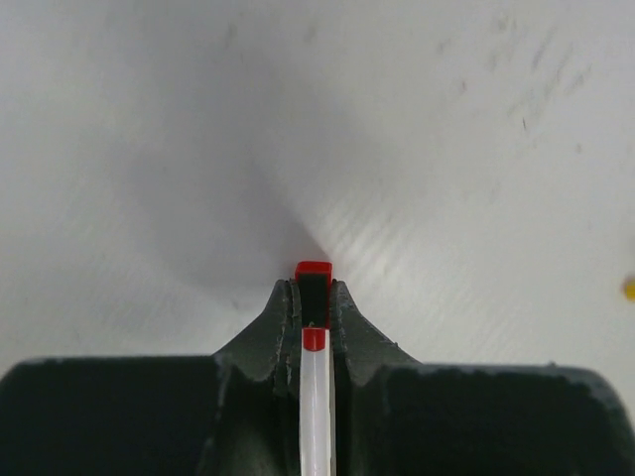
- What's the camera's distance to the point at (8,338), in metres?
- Approx. 0.146 metres.
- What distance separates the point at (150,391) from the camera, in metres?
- Approx. 0.032 metres.
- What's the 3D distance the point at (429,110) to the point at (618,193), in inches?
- Approx. 3.8 inches.
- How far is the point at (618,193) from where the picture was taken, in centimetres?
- Approx. 16.6 centimetres.
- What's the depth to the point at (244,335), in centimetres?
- Approx. 9.1 centimetres.
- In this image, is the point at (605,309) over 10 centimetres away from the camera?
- Yes.
